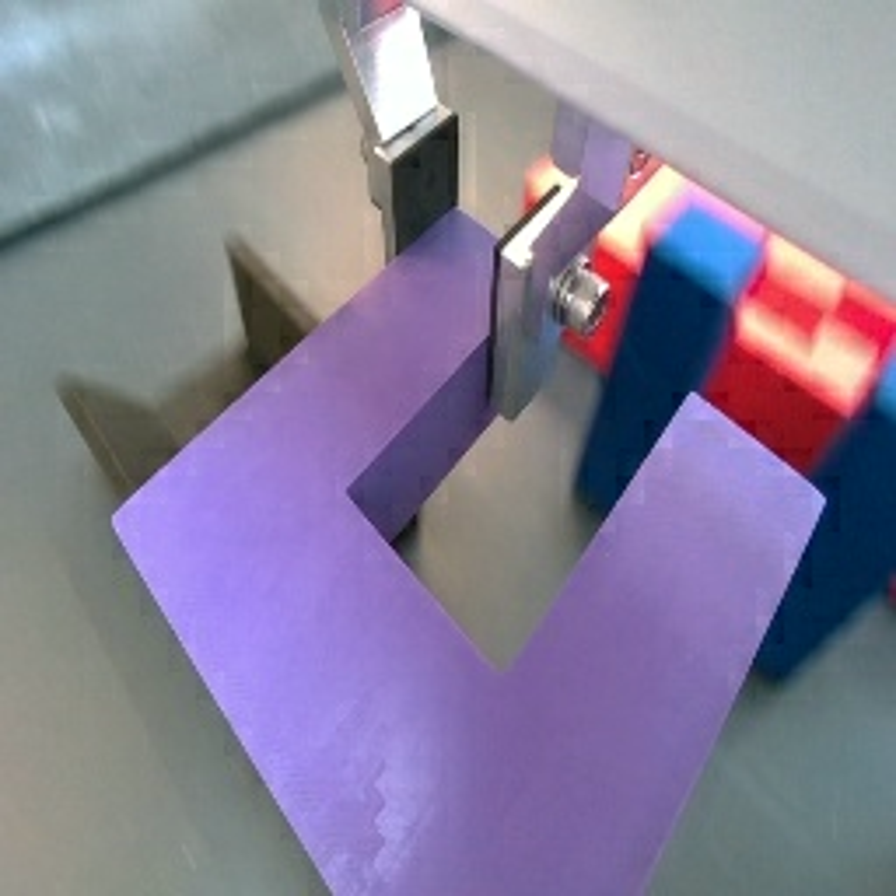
[request] Is the width of the tall blue block at <691, 281> above 0.01m?
[reply] Yes
[request] The tall blue block at <691, 281> is how far from the camera, in meters? Number only.
[reply] 0.167
